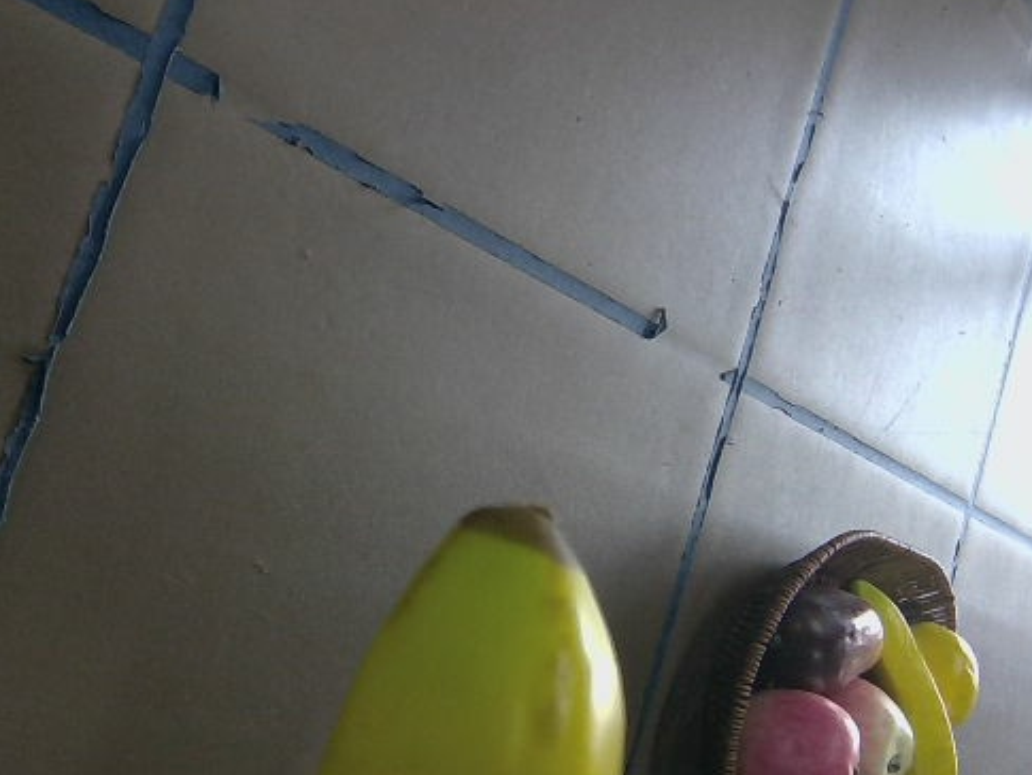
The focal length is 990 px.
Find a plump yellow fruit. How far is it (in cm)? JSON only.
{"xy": [475, 752], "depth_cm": 14.7}
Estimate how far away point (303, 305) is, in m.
0.389
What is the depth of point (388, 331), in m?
0.419
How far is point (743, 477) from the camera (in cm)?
61.3
